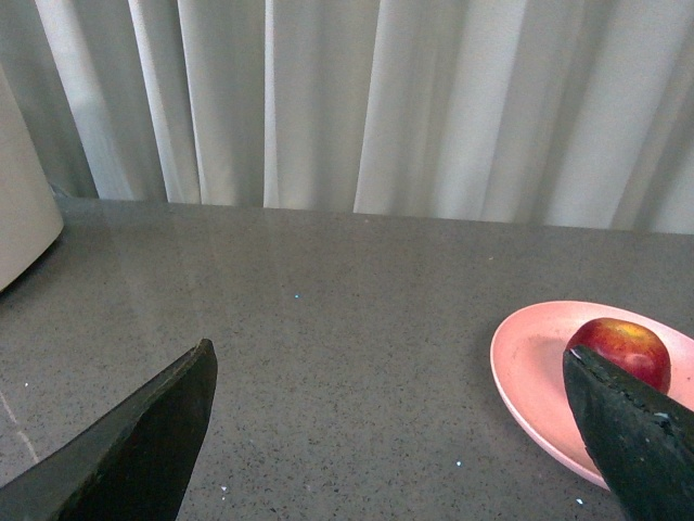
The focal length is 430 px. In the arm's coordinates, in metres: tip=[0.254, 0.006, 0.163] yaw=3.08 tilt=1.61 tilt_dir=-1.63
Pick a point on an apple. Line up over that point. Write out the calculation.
Apple: pixel (627, 344)
Spot straight below the gripper: below the image
Gap right in the image ≈ 0.225 m
Gap up in the image ≈ 0.200 m
Image right, in the arm's axes = (cos(yaw), sin(yaw)) = (cos(3.08), sin(3.08)) = (-0.998, 0.062)
Image up, in the arm's axes = (-sin(yaw), cos(yaw)) = (-0.062, -0.998)
Move = gap right × image right + gap up × image up = 0.225 × (-0.998, 0.062) + 0.200 × (-0.062, -0.998) = (-0.237, -0.186) m
New position = tip + move = (0.254, 0.006) + (-0.237, -0.186) = (0.017, -0.180) m
Distance to move = √((-0.237)² + (-0.186)²) = 0.301 m
Lined up before moving (within 0.02 m)? 0.301 ≥ 0.02, so no
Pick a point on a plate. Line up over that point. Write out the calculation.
Plate: pixel (528, 342)
Spot straight below the gripper: below the image
Gap right in the image ≈ 0.189 m
Gap up in the image ≈ 0.284 m
Image right, in the arm's axes = (cos(yaw), sin(yaw)) = (cos(3.08), sin(3.08)) = (-0.998, 0.062)
Image up, in the arm's axes = (-sin(yaw), cos(yaw)) = (-0.062, -0.998)
Move = gap right × image right + gap up × image up = 0.189 × (-0.998, 0.062) + 0.284 × (-0.062, -0.998) = (-0.206, -0.272) m
New position = tip + move = (0.254, 0.006) + (-0.206, -0.272) = (0.048, -0.266) m
Distance to move = √((-0.206)² + (-0.272)²) = 0.341 m
Lined up before moving (within 0.02 m)? 0.341 ≥ 0.02, so no
